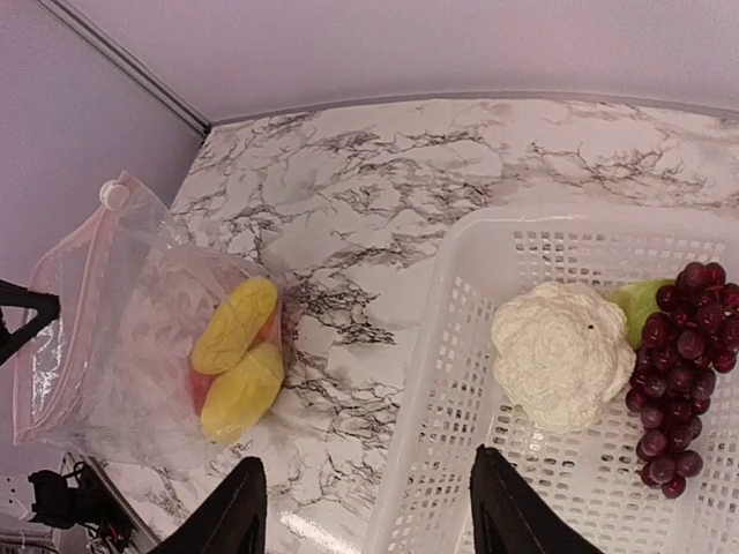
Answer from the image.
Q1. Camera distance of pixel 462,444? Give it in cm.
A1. Roughly 29.0 cm.

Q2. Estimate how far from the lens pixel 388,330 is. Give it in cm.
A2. The camera is 40.1 cm from pixel 388,330.

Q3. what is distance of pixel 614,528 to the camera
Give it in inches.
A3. That's 9.0 in.

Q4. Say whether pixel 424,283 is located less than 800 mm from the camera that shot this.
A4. Yes

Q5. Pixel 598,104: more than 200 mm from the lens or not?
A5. Yes

